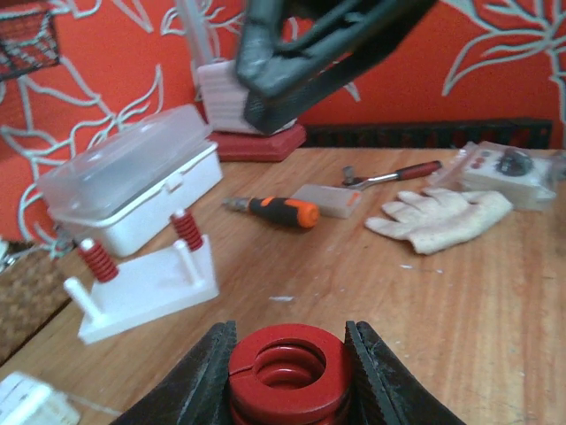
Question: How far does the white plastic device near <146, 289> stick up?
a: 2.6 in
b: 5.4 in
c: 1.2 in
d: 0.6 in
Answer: a: 2.6 in

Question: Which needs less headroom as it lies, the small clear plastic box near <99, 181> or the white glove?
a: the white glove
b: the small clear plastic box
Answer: a: the white glove

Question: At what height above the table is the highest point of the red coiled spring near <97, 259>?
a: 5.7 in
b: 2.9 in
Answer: b: 2.9 in

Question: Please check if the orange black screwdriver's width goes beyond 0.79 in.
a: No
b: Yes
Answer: b: Yes

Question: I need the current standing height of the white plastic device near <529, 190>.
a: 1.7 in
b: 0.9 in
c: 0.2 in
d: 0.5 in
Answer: a: 1.7 in

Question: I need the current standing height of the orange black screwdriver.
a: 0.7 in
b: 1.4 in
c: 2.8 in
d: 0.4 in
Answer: b: 1.4 in

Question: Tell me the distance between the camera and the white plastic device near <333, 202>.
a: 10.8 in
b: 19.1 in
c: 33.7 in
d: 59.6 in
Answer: b: 19.1 in

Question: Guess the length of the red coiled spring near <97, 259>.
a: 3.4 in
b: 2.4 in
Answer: b: 2.4 in

